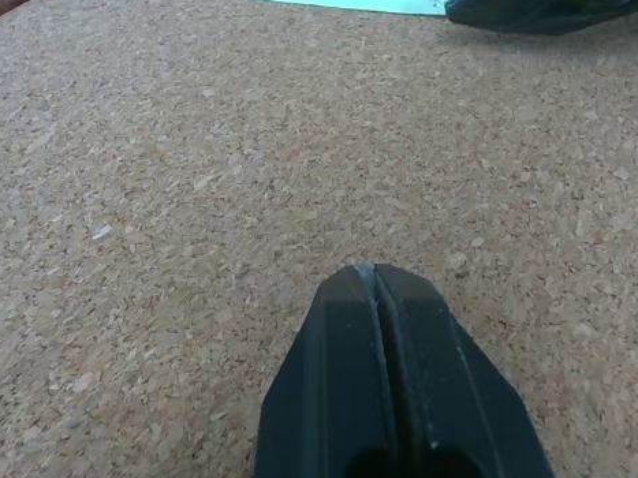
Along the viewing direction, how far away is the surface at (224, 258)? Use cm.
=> 11.3 cm.
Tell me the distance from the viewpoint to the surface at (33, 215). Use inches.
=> 4.9 in.
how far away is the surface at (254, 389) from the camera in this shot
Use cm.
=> 9.4 cm.
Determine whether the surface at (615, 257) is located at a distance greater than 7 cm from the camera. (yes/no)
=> Yes.
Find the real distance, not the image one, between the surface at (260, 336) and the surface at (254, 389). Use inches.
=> 0.4 in.
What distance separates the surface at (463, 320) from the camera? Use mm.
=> 101 mm.
